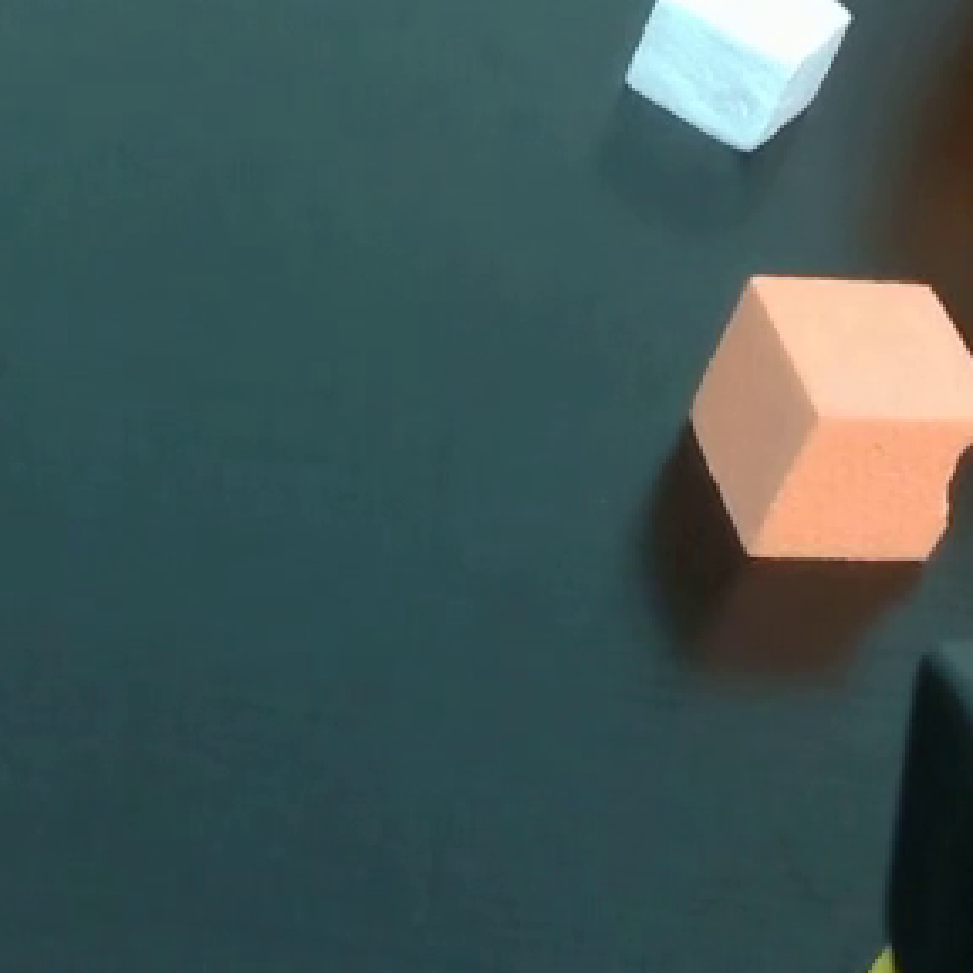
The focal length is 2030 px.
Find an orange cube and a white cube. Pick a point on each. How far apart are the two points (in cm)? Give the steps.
Orange cube: pixel (842, 400), depth ~ 34.9 cm
White cube: pixel (738, 45), depth ~ 46.2 cm
Difference in the image plane ~ 7.4 cm
Depth difference = 46.2 - 34.9 = 11.3 cm
Distance = sqrt(difference in the image plane**2 + depth difference**2) = sqrt(7.4**2 + 11.3**2) = 13.5 cm
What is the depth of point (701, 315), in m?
0.42
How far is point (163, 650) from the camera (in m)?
0.33
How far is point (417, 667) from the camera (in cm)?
33.4
